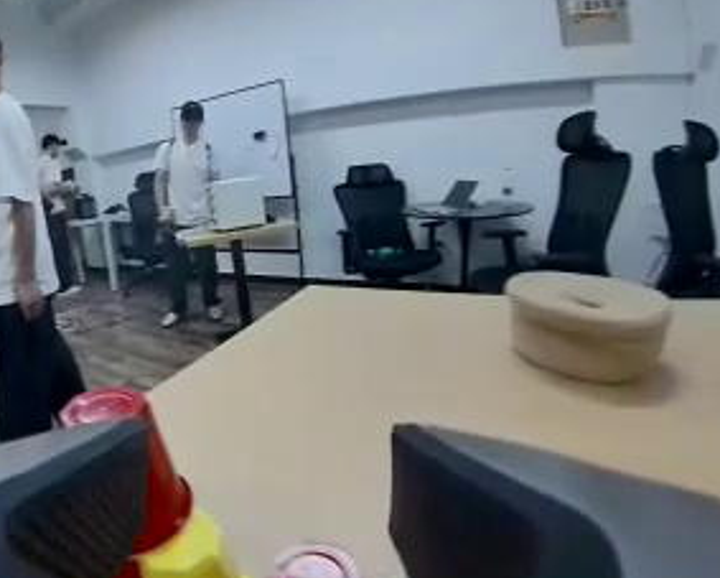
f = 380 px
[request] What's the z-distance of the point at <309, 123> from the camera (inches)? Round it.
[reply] 113 inches.
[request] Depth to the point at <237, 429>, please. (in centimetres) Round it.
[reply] 40 centimetres.
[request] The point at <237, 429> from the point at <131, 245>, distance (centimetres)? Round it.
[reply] 375 centimetres.
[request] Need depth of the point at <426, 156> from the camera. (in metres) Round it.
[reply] 2.69 metres.
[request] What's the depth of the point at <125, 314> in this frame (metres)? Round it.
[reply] 2.76 metres.
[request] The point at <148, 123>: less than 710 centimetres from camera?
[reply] Yes.
